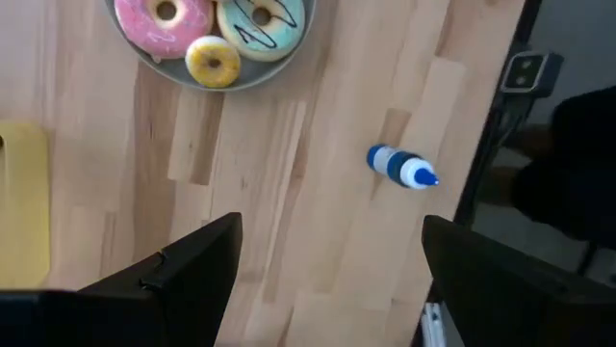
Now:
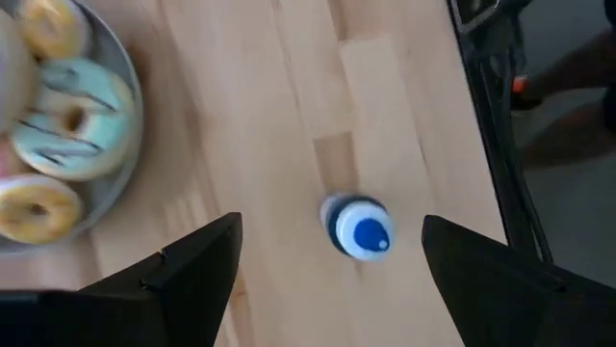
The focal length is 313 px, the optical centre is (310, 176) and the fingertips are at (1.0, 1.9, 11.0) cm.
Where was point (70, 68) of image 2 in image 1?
out of view
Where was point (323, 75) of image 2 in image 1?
[415, 72]
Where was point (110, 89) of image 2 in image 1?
[298, 9]
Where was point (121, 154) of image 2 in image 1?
[284, 55]
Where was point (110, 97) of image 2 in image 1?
[296, 16]
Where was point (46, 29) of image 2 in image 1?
out of view
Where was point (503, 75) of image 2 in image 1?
[506, 130]
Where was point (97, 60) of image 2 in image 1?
out of view
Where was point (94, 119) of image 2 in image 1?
[282, 24]
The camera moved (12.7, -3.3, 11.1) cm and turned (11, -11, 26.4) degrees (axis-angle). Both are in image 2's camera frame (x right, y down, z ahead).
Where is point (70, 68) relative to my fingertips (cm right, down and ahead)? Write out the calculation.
In image 1: out of view, so can't triangulate
Estimated depth: about 20.8 cm
Right of the camera: about -16.2 cm
Down from the camera: about -7.2 cm
From the fingertips = (right, down, depth) - fingertips = (-16.2, -7.2, 20.8) - (1.0, 1.9, 11.0) = (-17.2, -9.1, 9.8) cm
Between the fingers? no
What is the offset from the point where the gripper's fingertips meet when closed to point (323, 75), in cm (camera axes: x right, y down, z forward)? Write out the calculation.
In image 1: (415, 72)
Lens distortion: small
Without the rotation = (415, 72) rotated by (-11, 11, -26.4) degrees = (430, 80)
Shift in x = 430 - 323 = 107 px
Pixels from centre = 430 - 310 = 120 px
Depth = (focal length * move right - pixels from centre * move ahead) / shift = (313 * 12.7 - 120 * 11.1) / 107 = (3975.1 - 1332) / 107 = 2643.1 / 107 = 24.7 cm
Right of the camera = (x - centre x) * depth / focal length = (323 - 310) * 24.7 / 313 = 1.0 cm
Down from the camera = (y - centre y) * depth / focal length = (75 - 176) * 24.7 / 313 = -8.0 cm
From the fingertips = (right, down, depth) - fingertips = (1.0, -8.0, 24.7) - (1.0, 1.9, 11.0) = (0.0, -9.9, 13.7) cm
Between the fingers? no
